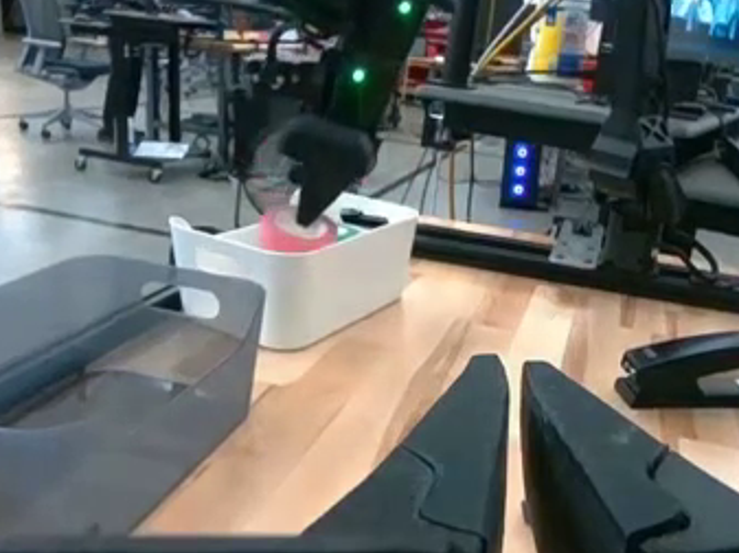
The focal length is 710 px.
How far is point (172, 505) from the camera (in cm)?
37.1
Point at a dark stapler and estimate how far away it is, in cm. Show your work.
Location: (685, 369)
Edges: (697, 336), (697, 407)
Size in the image = 407 - 336 = 71 px
Physical size ≈ 5.4 cm
Depth = focal length * physical size / size in the image = 710 * 5.4 / 71 = 54.0 cm
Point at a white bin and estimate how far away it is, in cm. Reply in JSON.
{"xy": [334, 284], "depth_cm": 59.4}
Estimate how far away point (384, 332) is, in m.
0.61
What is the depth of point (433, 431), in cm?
8.1
